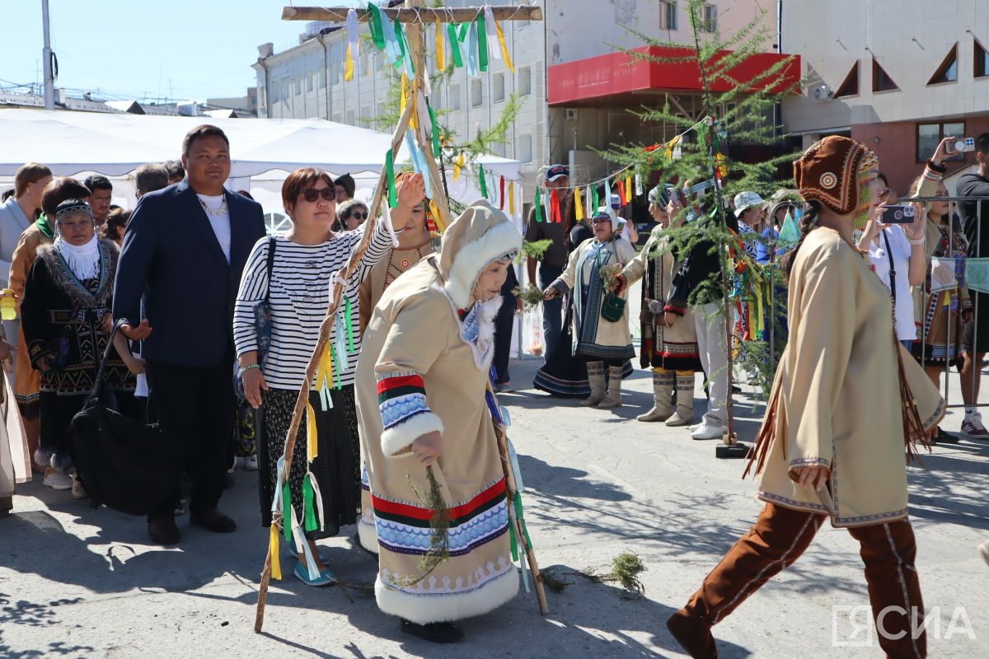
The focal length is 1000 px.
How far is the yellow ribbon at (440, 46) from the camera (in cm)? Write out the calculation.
Endpoints: (439, 21), (441, 72)
Physical size ≈ 22.3 cm
Size in pixels = √((441 - 439)² + (72 - 21)²) = 51 px
Depth = focal length × physical size / size in pixels = 1000 × 22.3 / 51 = 437.3 cm
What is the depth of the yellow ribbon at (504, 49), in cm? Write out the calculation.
Endpoints: (496, 20), (511, 72)
Physical size ≈ 23.7 cm
Size in pixels = √((511 - 496)² + (72 - 20)²) = 54 px
Depth = focal length × physical size / size in pixels = 1000 × 23.7 / 54 = 438.9 cm
